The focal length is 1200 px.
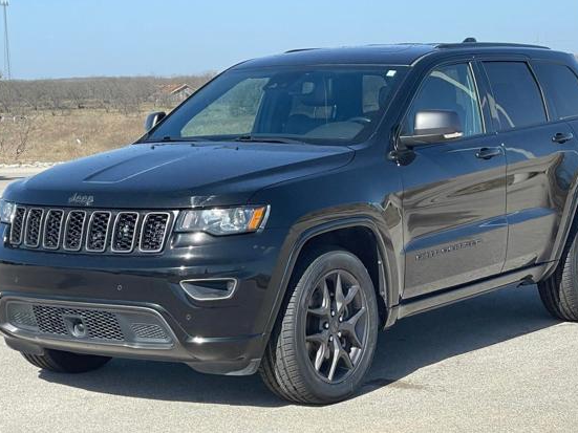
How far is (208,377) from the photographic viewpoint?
685cm

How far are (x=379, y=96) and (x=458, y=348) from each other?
5.69ft

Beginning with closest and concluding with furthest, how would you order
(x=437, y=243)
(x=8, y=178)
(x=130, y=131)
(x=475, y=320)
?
(x=437, y=243), (x=475, y=320), (x=8, y=178), (x=130, y=131)

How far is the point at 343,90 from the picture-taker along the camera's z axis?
277 inches

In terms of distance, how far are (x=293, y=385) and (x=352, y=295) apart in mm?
617

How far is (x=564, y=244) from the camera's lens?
8085 mm

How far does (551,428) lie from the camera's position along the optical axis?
569cm

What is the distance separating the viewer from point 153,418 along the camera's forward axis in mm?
5963

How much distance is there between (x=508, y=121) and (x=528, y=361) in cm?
156

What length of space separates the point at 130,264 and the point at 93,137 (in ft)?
160

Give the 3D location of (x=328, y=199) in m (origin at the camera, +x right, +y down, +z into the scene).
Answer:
(0.20, -0.09, 6.09)

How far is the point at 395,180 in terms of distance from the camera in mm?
6547

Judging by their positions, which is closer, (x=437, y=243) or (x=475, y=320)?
(x=437, y=243)

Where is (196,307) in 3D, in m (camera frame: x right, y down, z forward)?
(-0.43, 0.43, 5.65)

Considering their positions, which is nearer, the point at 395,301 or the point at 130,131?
the point at 395,301

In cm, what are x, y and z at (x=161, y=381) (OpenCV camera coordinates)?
(-72, 93, 678)

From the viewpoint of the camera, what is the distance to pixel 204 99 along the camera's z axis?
25.5ft

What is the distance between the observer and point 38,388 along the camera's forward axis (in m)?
6.68

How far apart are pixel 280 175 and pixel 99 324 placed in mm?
1158

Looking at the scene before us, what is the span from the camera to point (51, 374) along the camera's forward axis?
6.98 m

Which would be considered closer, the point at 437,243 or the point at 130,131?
the point at 437,243

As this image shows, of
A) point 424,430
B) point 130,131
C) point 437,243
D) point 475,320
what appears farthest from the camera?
point 130,131

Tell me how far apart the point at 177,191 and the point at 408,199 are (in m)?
1.48
